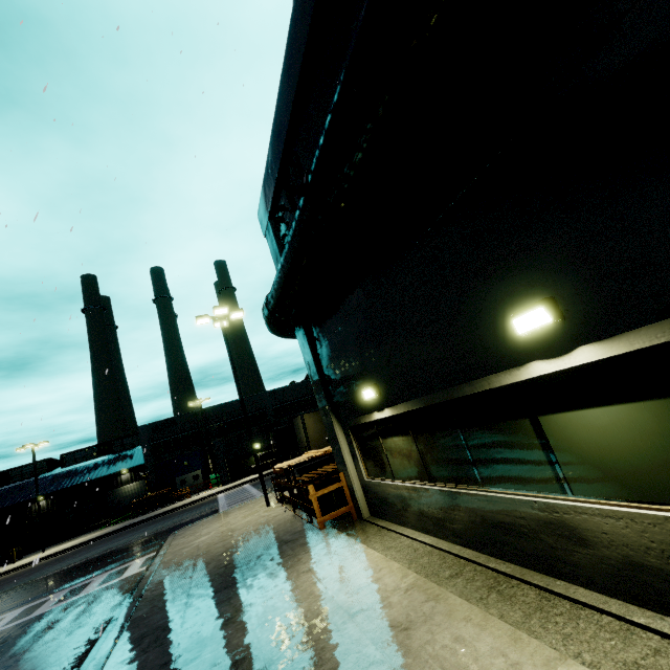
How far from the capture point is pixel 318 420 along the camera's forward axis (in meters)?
22.7

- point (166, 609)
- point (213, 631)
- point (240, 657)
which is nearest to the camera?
point (240, 657)

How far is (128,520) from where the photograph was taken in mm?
35875

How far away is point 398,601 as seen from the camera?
191 inches

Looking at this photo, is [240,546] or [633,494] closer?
[633,494]

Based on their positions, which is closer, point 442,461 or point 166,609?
point 442,461

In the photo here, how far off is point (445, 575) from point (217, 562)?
23.7 feet

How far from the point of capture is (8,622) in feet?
39.2

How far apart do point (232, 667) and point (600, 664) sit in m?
4.42

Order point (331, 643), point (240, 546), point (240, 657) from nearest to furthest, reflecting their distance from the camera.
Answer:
point (331, 643) < point (240, 657) < point (240, 546)

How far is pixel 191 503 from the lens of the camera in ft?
103

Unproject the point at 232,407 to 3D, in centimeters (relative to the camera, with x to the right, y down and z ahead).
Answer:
(-1443, 1028, 4734)

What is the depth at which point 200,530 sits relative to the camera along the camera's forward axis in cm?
1555

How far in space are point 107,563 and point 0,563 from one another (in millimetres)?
29065

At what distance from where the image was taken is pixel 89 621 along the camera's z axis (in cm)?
923

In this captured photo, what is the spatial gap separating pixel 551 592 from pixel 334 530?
5.90 meters

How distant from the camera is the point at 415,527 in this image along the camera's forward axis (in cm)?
732

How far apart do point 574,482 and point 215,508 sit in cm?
2479

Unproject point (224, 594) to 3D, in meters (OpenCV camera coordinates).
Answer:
(-2.38, 5.59, 7.23)

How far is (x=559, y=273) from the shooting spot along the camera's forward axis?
3510 millimetres

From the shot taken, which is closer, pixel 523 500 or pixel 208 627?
pixel 523 500

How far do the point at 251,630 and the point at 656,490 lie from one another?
5919 millimetres

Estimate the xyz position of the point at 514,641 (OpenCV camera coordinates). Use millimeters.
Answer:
(1860, 3172, 3471)
